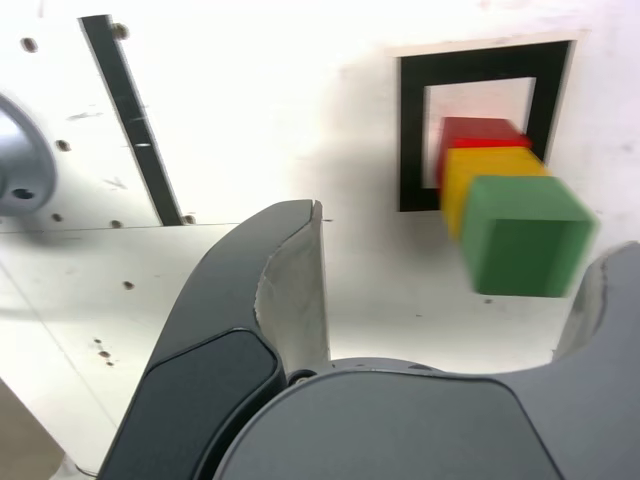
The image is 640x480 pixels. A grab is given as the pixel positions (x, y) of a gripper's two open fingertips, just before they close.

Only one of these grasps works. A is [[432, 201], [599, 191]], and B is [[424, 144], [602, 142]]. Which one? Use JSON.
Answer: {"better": "A", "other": "misses"}

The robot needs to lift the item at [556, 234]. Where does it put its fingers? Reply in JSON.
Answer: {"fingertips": [[424, 230], [601, 208]]}

